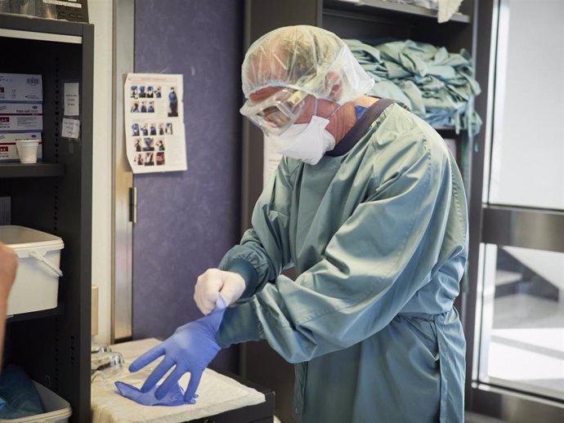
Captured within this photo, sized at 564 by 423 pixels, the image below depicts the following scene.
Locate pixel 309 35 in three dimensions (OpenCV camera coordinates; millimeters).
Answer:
(57, -370, 1618)

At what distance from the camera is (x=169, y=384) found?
5.11 feet

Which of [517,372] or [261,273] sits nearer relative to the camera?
[261,273]

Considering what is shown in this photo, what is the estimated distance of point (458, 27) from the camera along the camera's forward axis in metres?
3.16

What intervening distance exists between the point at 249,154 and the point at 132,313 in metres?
0.72

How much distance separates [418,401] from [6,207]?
1.33m

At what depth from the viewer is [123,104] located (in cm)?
254

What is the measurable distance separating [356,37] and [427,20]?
37 cm

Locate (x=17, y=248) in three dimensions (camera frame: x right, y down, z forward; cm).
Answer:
(-66, 9, 192)

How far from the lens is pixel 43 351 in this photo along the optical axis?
2.21 metres

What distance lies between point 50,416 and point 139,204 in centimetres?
85

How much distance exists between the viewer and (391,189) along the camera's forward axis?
154 centimetres

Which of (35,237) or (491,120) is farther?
(491,120)

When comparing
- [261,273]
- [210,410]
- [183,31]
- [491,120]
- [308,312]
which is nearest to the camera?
[308,312]

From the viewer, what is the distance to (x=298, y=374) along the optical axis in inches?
72.5

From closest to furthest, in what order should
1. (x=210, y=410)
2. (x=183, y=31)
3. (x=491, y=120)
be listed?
(x=210, y=410) < (x=183, y=31) < (x=491, y=120)

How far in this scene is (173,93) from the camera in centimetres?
267

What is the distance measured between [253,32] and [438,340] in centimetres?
151

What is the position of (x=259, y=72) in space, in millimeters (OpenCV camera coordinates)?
(-47, -293, 1618)

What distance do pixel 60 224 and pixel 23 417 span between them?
1.68 ft

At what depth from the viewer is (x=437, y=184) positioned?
155 cm

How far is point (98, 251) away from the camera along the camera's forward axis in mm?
2570
